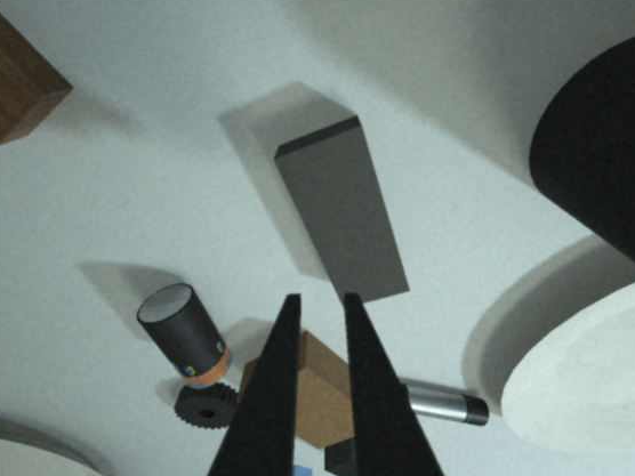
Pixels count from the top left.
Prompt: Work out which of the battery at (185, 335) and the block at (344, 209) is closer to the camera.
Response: block

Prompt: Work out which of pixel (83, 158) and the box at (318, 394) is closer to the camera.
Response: pixel (83, 158)

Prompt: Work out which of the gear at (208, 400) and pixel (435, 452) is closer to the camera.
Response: gear at (208, 400)

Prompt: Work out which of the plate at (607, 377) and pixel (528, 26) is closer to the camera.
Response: pixel (528, 26)

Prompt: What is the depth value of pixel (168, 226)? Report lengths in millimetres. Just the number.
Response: 172

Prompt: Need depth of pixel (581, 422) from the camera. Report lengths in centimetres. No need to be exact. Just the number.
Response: 26

